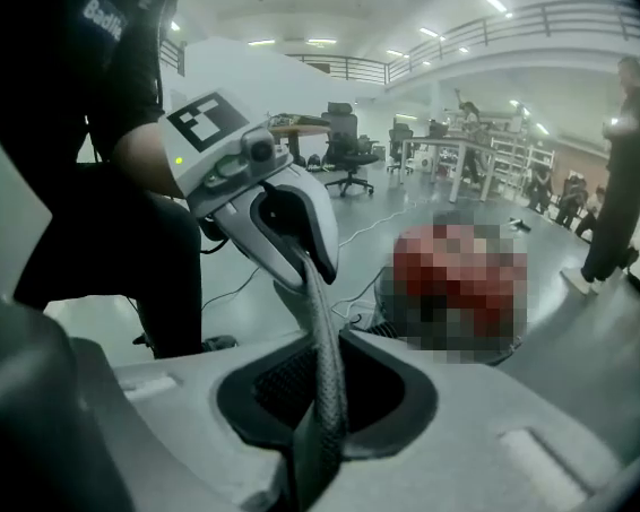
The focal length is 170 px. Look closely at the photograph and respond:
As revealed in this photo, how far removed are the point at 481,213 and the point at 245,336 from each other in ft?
7.493

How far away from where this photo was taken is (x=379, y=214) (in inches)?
56.33

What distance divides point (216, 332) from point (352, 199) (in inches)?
67.12

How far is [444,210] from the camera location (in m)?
1.425

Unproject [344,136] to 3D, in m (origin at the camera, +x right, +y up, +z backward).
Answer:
(0.288, 1.518, -1.843)

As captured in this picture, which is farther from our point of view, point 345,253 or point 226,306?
point 345,253

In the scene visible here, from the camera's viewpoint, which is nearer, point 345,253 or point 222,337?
point 222,337

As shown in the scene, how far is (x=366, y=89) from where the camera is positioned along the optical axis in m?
3.684

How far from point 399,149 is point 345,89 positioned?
2.026m

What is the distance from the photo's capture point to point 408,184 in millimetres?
2346

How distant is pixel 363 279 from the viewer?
803 millimetres

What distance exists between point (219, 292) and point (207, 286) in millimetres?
111

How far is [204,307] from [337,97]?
455.6cm

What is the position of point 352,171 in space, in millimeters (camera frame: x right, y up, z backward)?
(391, 1054, -1933)

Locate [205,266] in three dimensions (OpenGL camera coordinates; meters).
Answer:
(-0.743, -0.074, -1.004)

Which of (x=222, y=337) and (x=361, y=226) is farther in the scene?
(x=361, y=226)

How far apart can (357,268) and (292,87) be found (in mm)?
4007

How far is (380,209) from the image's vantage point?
4.955ft

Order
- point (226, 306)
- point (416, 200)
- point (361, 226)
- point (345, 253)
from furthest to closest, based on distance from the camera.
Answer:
1. point (416, 200)
2. point (361, 226)
3. point (345, 253)
4. point (226, 306)

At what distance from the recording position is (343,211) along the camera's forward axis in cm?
151.6

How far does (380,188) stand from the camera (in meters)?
2.181

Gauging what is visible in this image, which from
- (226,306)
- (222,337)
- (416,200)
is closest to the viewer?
(222,337)

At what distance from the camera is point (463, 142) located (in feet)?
3.885
